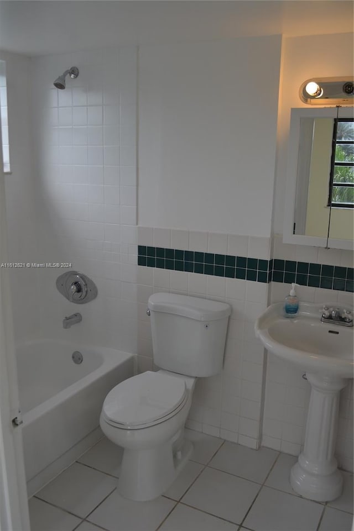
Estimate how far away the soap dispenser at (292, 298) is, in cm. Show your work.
Endpoints: (292, 283), (292, 317)
Real size ≈ 17.4 cm
Size in pixels = 317 - 283 = 34 px
Focal length ≈ 480 px
Depth = focal length * real size / size in pixels = 480 * 17.4 / 34 = 245.6 cm
